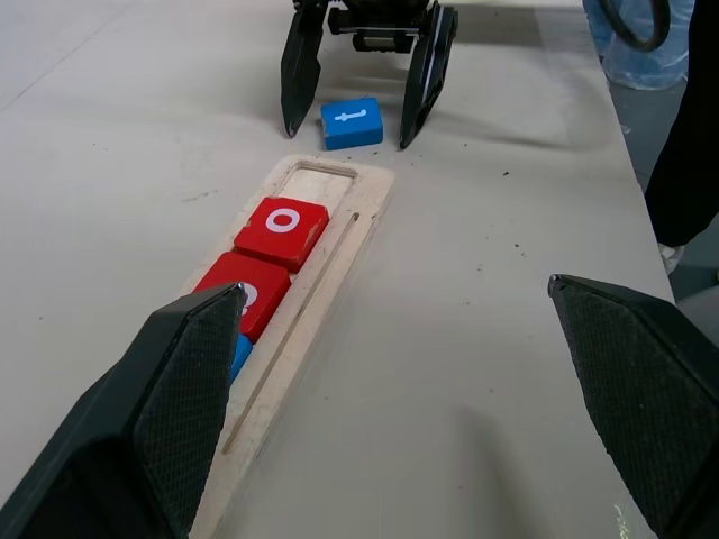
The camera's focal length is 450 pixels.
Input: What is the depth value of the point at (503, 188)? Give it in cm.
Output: approx. 20.1 centimetres
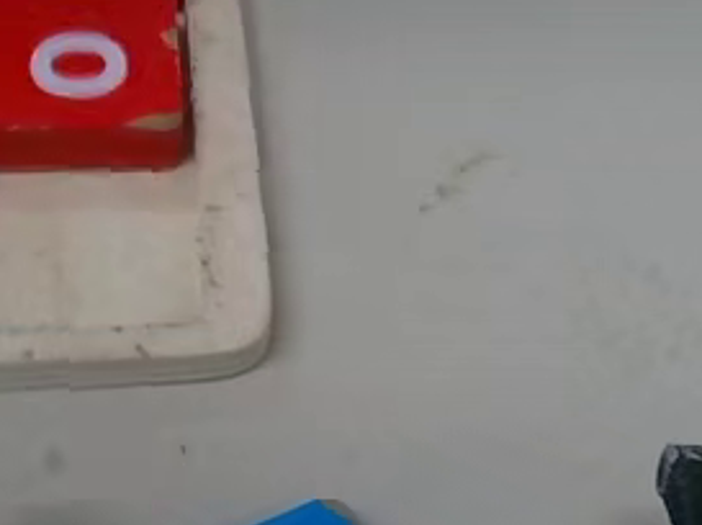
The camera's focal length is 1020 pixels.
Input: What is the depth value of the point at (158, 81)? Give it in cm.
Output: approx. 15.2 centimetres
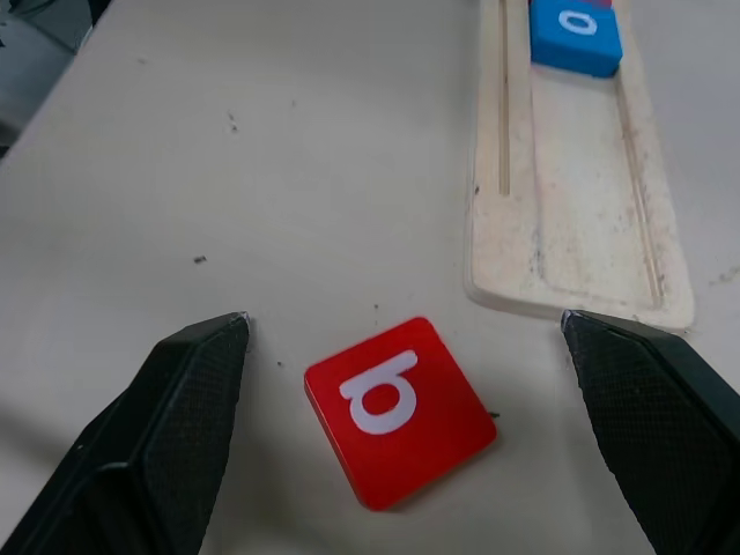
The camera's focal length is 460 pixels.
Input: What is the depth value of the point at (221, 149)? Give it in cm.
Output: approx. 12.8 centimetres
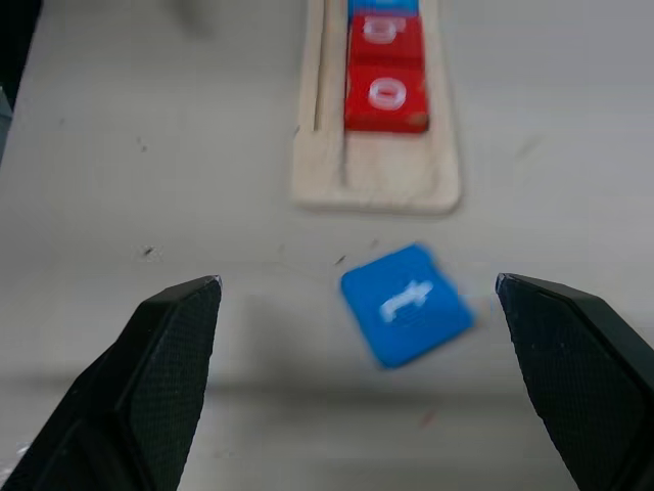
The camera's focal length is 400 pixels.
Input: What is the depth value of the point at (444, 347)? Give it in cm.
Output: approx. 11.7 centimetres
